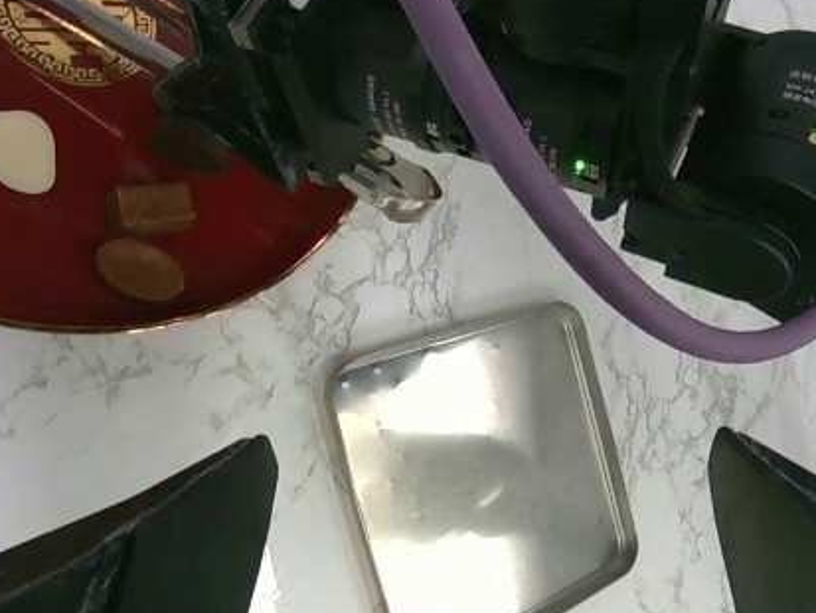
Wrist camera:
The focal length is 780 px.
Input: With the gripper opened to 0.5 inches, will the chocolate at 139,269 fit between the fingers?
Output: No
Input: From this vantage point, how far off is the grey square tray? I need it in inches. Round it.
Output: 18
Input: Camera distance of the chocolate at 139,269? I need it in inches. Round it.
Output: 13
